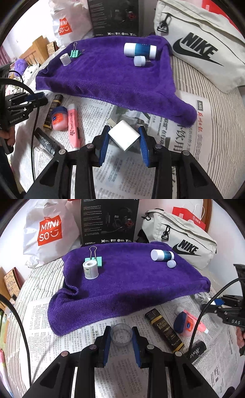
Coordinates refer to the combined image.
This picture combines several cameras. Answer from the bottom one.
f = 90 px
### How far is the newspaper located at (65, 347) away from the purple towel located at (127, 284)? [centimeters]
14.8

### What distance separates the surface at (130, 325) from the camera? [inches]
5.2

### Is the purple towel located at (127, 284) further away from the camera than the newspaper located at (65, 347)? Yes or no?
Yes

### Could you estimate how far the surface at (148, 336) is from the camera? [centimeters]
12.4

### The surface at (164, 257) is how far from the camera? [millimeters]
231

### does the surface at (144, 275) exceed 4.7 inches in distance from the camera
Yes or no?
Yes

